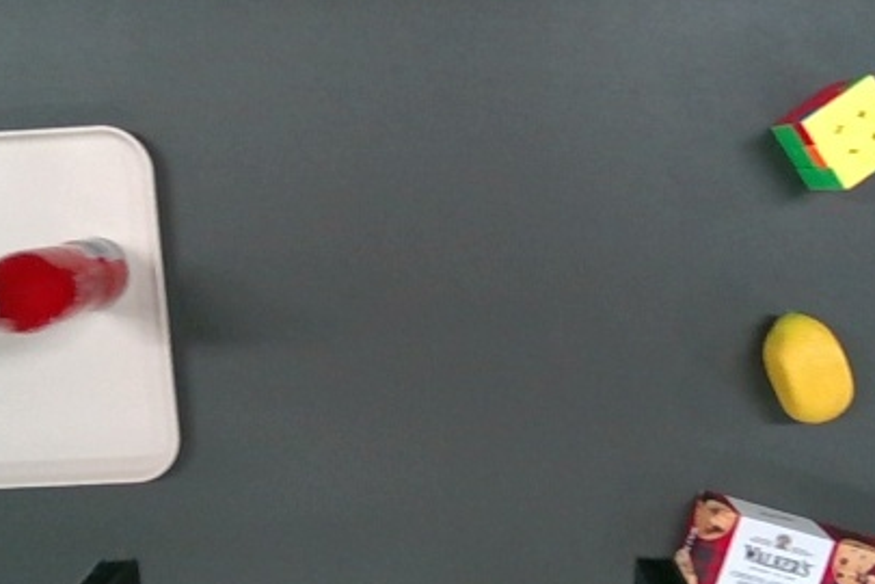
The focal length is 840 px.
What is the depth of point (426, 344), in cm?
63.2
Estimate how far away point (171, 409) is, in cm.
63.4
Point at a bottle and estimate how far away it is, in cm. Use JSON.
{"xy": [29, 288], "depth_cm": 47.9}
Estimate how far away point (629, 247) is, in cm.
62.5
